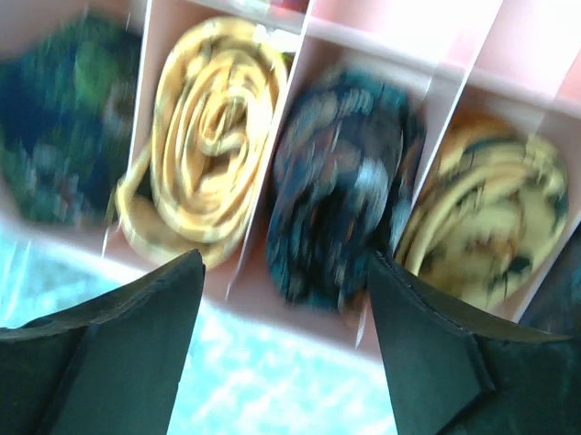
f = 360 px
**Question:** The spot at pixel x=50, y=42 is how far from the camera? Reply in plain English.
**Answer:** From where the picture was taken, the spot at pixel x=50, y=42 is about 125 mm away.

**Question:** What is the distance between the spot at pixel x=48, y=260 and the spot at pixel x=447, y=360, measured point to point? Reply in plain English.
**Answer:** As the crow flies, the spot at pixel x=48, y=260 to the spot at pixel x=447, y=360 is 294 mm.

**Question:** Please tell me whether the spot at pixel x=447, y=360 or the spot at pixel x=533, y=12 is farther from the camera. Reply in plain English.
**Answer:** In terms of distance to the camera, between the spot at pixel x=447, y=360 and the spot at pixel x=533, y=12 the larger belongs to the spot at pixel x=533, y=12.

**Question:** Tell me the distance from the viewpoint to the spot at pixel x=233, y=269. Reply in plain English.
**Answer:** The distance between the lens and the spot at pixel x=233, y=269 is 161 mm.

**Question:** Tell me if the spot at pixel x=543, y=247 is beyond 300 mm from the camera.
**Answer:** Nope

